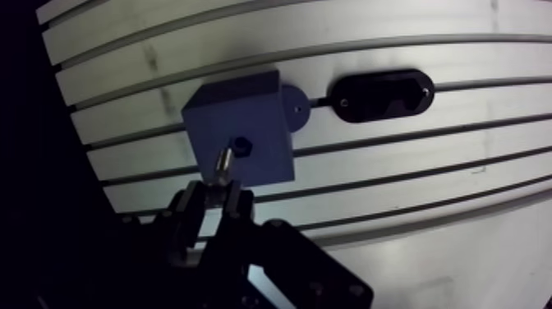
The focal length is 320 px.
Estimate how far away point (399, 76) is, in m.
0.268
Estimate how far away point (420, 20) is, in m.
0.248
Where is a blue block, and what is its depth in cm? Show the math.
Pixel: (232, 109)
Endpoints: (192, 142), (287, 125)
Span in the image = sqrt((287 - 192)^2 + (142 - 125)^2) = 97 px
Actual span: about 7.4 cm
Distance = focal length * actual span / span in the image = 320 * 7.4 / 97 = 24.4 cm
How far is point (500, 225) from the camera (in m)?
0.358
